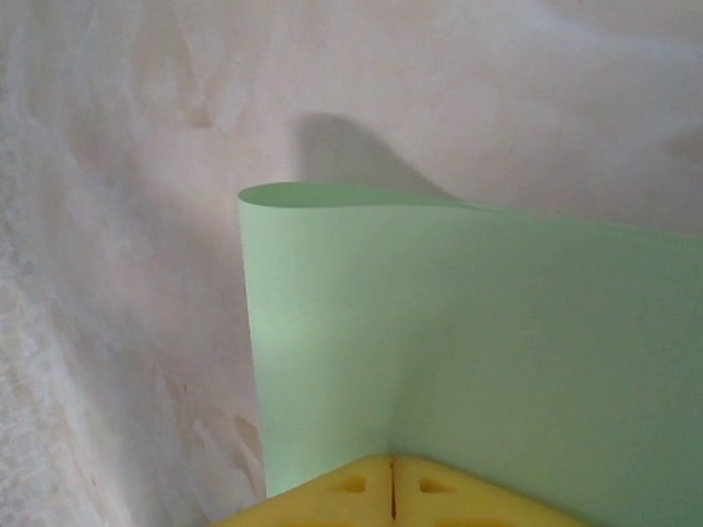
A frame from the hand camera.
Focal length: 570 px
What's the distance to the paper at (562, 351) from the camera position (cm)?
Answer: 6.5 centimeters, roughly.
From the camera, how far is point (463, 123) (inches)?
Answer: Close to 2.8 inches.
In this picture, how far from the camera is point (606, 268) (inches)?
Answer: Roughly 2.4 inches.
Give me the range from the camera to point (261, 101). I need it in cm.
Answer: Maybe 10.3 centimeters.
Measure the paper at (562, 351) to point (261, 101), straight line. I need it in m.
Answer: Close to 0.068 meters.
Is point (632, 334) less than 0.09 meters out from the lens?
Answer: yes
